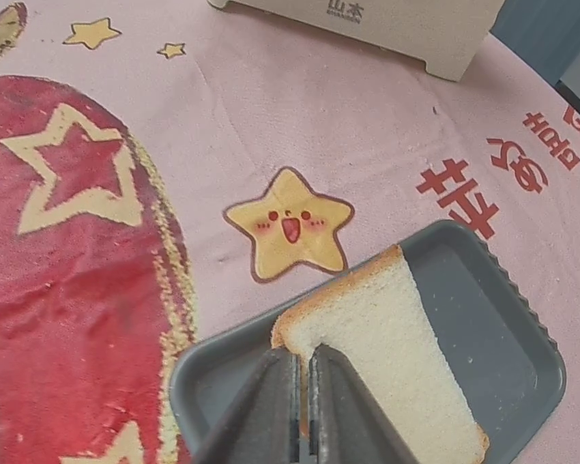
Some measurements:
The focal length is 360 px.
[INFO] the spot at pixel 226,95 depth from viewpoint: 0.204 m
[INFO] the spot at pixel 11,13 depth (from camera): 0.209 m
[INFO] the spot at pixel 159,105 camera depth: 0.192 m
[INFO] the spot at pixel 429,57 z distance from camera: 0.244 m
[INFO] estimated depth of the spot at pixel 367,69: 0.243 m
